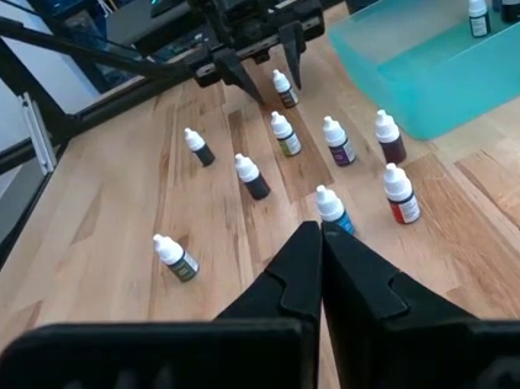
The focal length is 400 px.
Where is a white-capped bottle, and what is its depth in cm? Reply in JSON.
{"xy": [282, 128], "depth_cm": 39.5}
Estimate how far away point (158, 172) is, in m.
0.507
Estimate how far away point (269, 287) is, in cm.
6.7
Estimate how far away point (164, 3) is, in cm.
92.5
